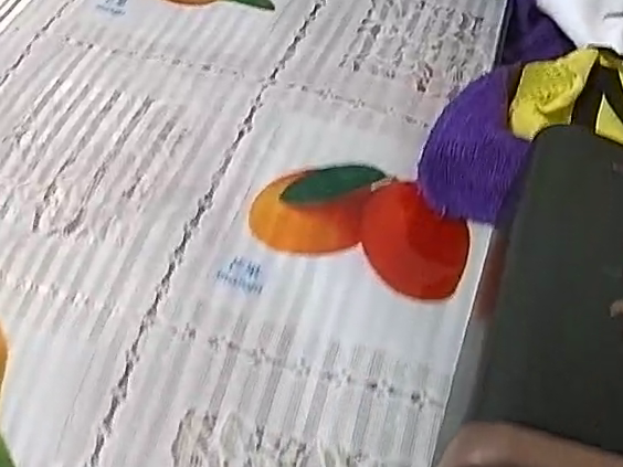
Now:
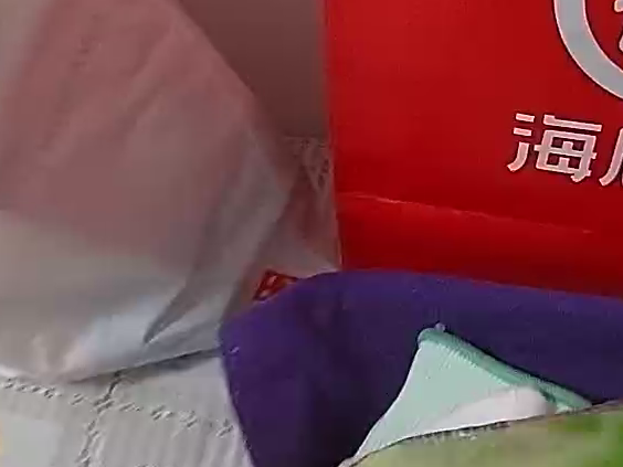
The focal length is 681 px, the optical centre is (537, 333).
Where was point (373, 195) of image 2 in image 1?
out of view
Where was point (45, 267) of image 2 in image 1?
out of view
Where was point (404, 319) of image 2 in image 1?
out of view
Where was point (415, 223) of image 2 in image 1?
out of view
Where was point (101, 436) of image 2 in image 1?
out of view
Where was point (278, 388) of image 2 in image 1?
out of view
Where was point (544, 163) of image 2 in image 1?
out of view
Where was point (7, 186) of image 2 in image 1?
out of view
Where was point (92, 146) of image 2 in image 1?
out of view
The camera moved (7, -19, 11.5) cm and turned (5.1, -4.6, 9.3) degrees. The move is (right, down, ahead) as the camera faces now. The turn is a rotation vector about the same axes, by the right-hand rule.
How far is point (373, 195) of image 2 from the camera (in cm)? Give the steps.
In image 1: out of view, so can't triangulate
Depth ~ 25.4 cm
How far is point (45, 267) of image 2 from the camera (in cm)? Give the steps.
In image 1: out of view, so can't triangulate
Depth ~ 16.7 cm
